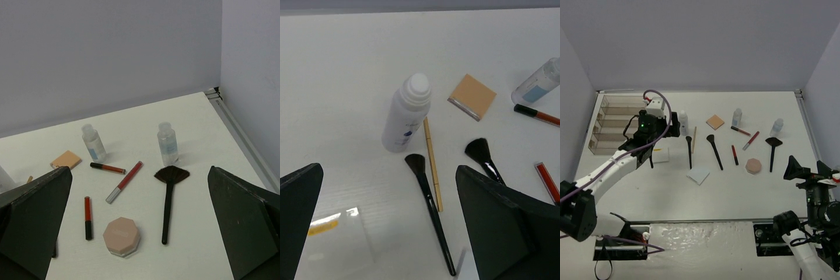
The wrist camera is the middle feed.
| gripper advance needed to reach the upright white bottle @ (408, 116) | 9.5cm |
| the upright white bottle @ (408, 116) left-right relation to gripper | right |
